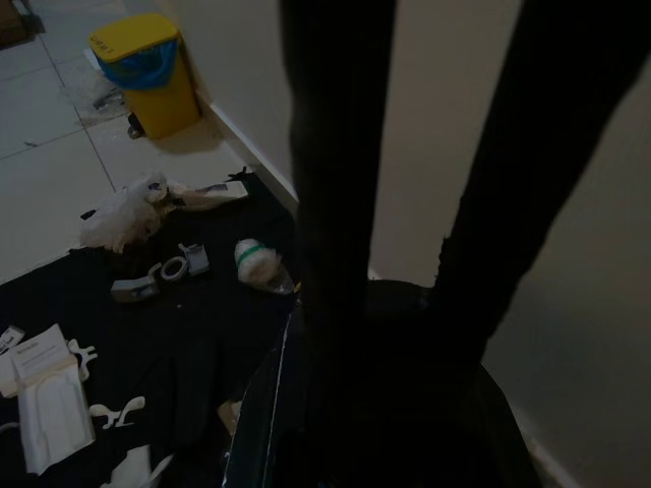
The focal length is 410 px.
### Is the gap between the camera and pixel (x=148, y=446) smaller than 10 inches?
no

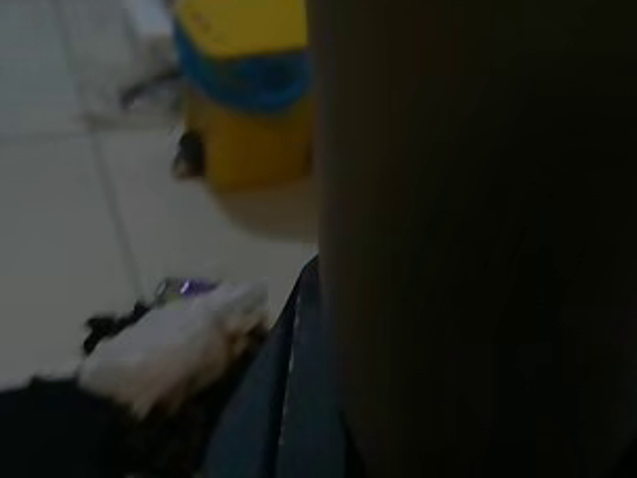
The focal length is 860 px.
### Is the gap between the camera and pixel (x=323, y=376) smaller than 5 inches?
yes

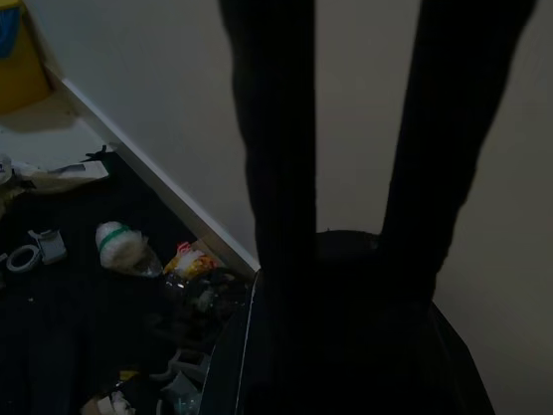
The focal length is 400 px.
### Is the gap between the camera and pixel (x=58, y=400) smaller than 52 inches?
yes

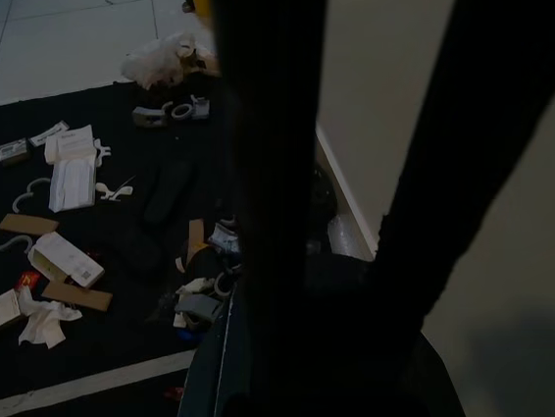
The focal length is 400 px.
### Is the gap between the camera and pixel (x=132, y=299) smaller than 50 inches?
yes

